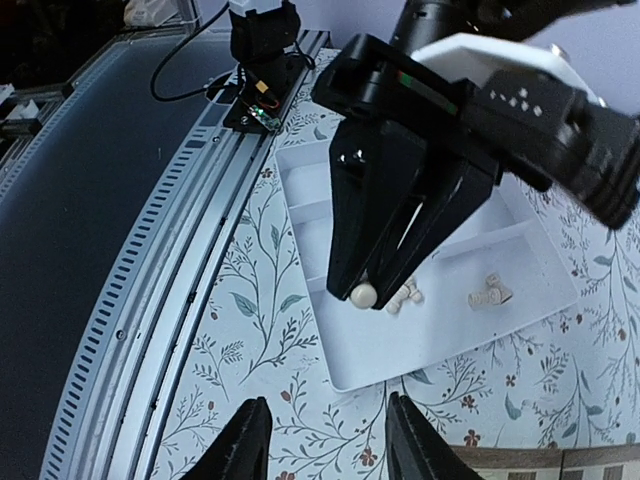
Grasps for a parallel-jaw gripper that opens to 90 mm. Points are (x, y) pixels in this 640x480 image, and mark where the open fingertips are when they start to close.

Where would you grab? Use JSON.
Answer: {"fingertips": [[483, 267], [495, 316]]}

